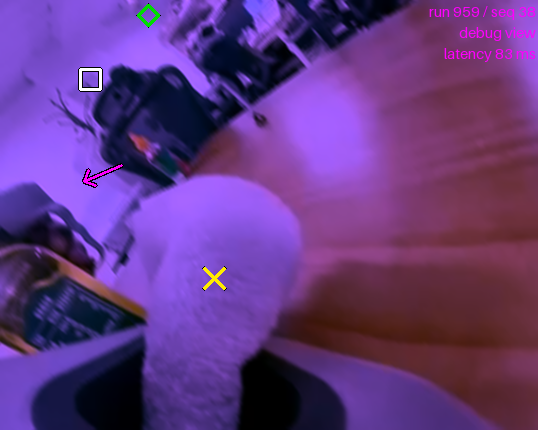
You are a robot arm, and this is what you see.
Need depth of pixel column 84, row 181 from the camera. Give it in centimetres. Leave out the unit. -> 200
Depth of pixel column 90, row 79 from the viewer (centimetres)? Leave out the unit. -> 199
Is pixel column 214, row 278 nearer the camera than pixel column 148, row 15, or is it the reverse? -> pixel column 214, row 278
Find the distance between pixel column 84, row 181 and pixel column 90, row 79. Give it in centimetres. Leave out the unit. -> 138
